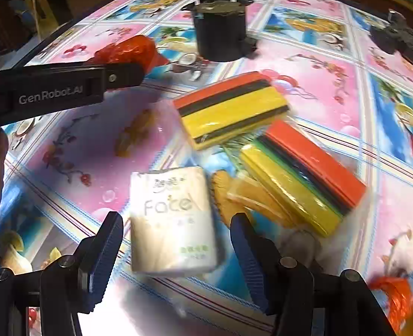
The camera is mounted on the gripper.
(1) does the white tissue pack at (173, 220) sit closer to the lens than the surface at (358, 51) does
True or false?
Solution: true
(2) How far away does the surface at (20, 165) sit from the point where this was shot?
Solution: 0.177 m
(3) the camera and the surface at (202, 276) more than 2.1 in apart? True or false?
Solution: true
